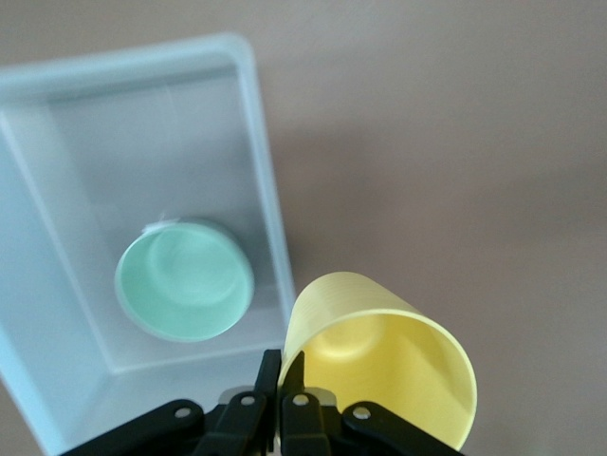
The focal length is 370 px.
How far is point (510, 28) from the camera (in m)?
0.321
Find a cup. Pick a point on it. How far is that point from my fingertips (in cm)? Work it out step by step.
Where the fingertips would meet: at (283, 371), depth ≈ 16.4 cm
Cup: at (184, 275), depth ≈ 39.2 cm
Ahead = object depth − fingertip depth = 39.2 − 16.4 = 22.8 cm
Right of the fingertips ≈ -12.0 cm
Down from the fingertips ≈ -1.5 cm
Straight-line distance = √(ahead² + right² + down²) = √(22.8² + (-12.0)² + (-1.5)²) = 25.8 cm
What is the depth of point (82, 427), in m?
0.382
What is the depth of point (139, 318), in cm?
37.0
